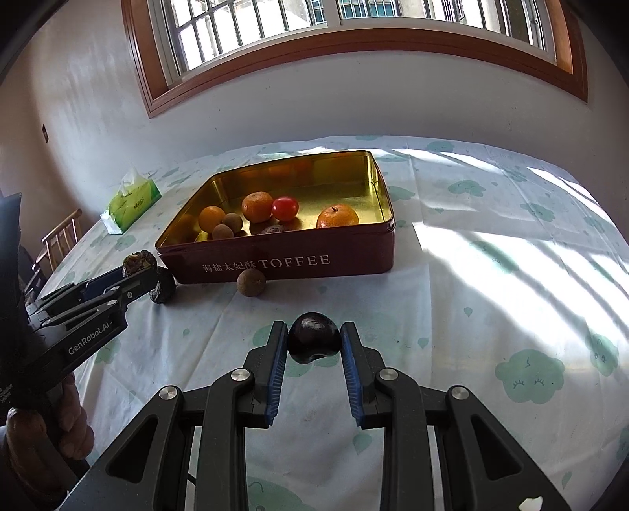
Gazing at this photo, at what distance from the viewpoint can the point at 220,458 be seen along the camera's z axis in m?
0.042

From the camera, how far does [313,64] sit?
1.550 feet

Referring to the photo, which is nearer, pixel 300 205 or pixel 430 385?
pixel 430 385

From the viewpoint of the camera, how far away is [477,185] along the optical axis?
0.284m

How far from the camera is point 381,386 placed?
7.3 centimetres

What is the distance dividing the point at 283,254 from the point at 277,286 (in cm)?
3.3

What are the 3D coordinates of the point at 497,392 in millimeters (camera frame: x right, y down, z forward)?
(122, 83, 109)

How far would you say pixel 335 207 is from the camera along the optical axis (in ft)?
0.733

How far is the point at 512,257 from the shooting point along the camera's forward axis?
18.2cm

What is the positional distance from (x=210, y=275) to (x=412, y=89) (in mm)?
618

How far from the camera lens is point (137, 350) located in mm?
182

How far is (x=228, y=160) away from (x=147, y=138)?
0.656 meters

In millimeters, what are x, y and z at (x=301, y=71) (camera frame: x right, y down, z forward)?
(-31, -527, 496)

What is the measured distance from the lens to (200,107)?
2.087 feet

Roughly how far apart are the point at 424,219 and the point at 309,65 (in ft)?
1.807

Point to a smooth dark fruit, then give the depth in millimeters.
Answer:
[313,343], 110 millimeters

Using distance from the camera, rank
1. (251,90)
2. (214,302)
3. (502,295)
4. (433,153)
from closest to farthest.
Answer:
(502,295) → (214,302) → (433,153) → (251,90)

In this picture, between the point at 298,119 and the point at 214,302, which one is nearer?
the point at 214,302
